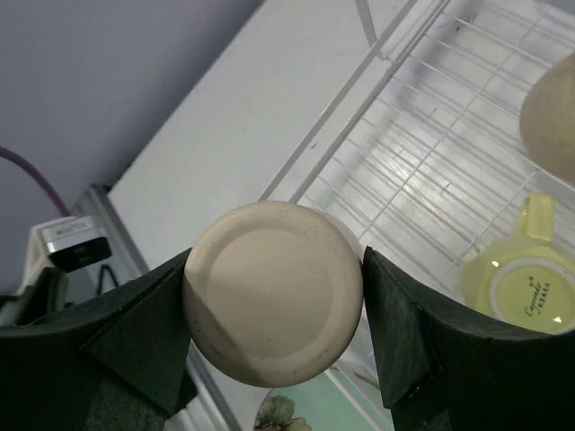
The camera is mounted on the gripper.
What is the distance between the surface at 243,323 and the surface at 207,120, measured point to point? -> 464 mm or so.
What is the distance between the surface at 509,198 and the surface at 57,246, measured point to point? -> 406 mm or so.
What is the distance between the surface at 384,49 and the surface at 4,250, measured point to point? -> 673 mm or so.
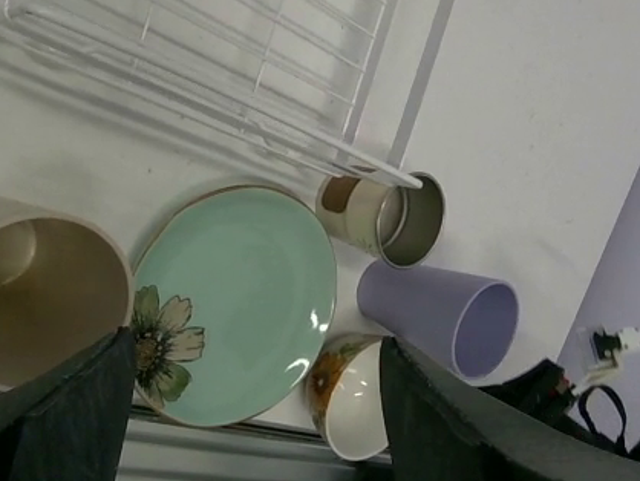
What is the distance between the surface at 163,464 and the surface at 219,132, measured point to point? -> 273 mm or so.
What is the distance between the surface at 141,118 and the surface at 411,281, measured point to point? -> 257 mm or so.
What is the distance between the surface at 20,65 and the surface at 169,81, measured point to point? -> 97 mm or so.
